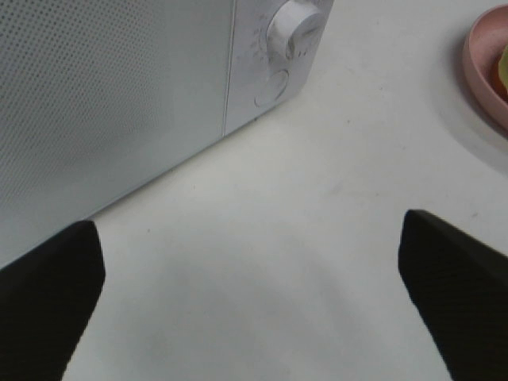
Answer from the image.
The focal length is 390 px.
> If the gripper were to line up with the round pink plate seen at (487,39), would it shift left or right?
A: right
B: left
A
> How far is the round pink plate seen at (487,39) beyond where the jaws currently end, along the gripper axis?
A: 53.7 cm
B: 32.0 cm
B
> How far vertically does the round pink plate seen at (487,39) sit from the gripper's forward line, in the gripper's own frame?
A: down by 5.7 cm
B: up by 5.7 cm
B
